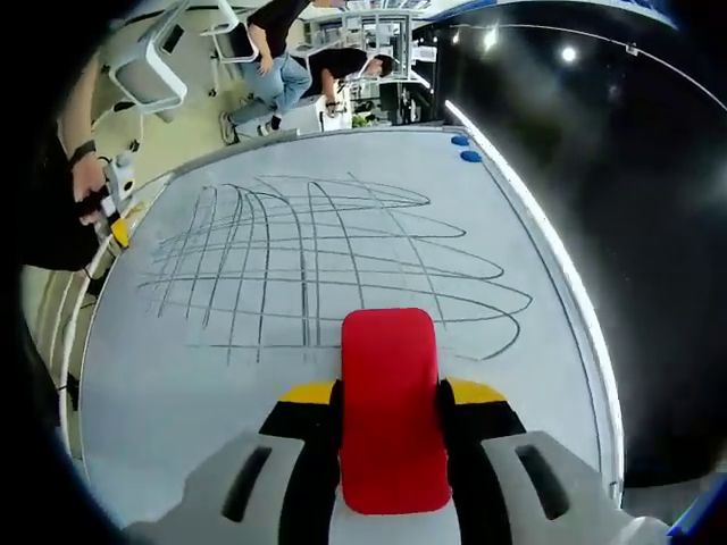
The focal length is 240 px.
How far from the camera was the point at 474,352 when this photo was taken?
0.435 feet

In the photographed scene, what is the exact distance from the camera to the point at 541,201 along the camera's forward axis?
1.89 meters

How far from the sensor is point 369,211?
0.682ft

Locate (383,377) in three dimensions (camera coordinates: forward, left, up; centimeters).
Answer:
(11.4, 0.1, -5.2)

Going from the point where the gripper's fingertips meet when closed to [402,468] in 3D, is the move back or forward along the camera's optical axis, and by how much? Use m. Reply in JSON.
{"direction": "back", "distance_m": 0.042}

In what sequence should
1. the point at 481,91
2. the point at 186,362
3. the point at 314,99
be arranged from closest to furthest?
1. the point at 186,362
2. the point at 314,99
3. the point at 481,91

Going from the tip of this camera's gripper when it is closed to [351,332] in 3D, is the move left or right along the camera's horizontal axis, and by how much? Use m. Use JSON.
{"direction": "left", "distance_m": 0.029}

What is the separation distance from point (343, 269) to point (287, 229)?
7.3 centimetres

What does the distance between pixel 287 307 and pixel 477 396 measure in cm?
12.9

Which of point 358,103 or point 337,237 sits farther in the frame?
point 358,103

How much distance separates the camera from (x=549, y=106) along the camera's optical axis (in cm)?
140.5

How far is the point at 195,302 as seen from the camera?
15.7 centimetres

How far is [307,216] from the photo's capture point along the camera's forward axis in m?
0.21

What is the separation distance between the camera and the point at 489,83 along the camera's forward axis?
83.30 inches

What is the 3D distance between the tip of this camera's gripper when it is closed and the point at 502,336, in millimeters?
67

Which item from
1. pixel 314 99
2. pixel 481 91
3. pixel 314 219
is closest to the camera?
pixel 314 219

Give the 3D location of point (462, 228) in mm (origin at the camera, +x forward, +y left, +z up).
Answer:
(192, -66, 39)

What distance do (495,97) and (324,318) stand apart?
3.26 metres

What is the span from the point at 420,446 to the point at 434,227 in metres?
0.16

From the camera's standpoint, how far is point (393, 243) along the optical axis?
0.606ft

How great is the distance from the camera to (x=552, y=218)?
1772mm

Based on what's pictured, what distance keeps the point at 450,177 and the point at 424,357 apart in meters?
0.20

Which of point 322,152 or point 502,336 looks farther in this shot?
point 322,152

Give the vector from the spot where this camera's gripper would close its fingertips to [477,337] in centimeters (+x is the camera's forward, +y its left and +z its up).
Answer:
(1.0, -4.6, 1.7)

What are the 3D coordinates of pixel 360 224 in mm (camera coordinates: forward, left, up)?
(199, 20, 43)

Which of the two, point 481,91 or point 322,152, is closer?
point 322,152

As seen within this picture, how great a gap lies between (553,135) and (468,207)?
2.29 meters
